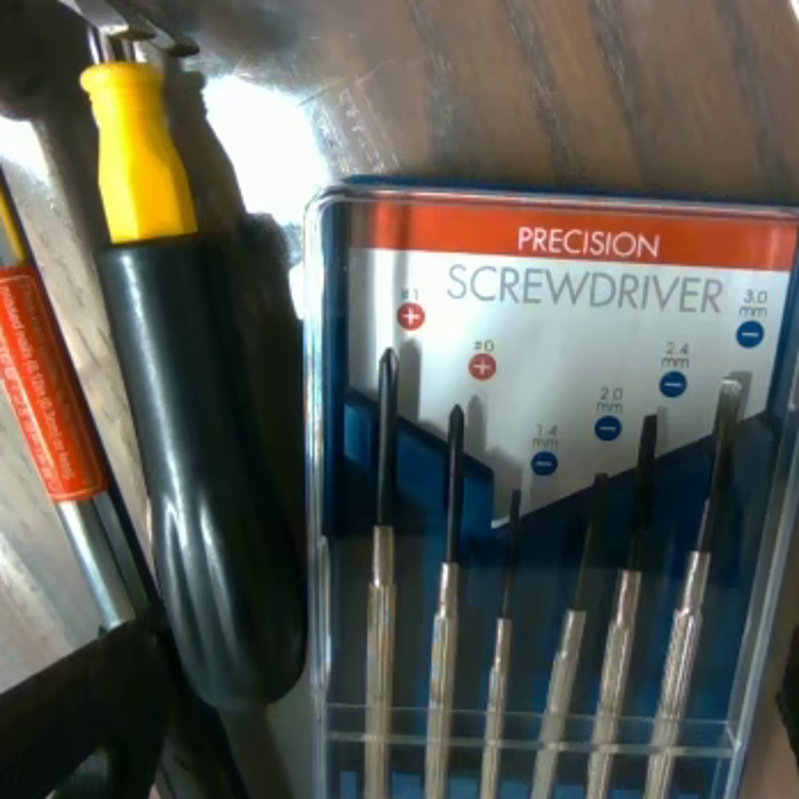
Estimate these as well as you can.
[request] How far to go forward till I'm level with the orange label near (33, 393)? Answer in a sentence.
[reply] Projected onto the approach axis, the distance from the fingertips to the orange label near (33, 393) comes to 2.7 centimetres.
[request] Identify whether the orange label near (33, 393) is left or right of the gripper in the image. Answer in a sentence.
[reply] Compared with the jaws, the orange label near (33, 393) is off to the left.
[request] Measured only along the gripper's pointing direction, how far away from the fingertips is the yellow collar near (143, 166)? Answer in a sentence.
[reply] The yellow collar near (143, 166) lies ahead of the gripper tips, along the gripper axis, by 3.6 centimetres.
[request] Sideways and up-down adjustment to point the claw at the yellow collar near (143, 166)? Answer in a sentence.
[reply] Getting the TCP in line with the yellow collar near (143, 166) takes 4.6 centimetres to the left and 5.9 centimetres up.
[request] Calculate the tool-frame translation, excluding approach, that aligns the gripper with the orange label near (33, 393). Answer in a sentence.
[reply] Move the gripper 6.4 centimetres to the left and 2.9 centimetres up.
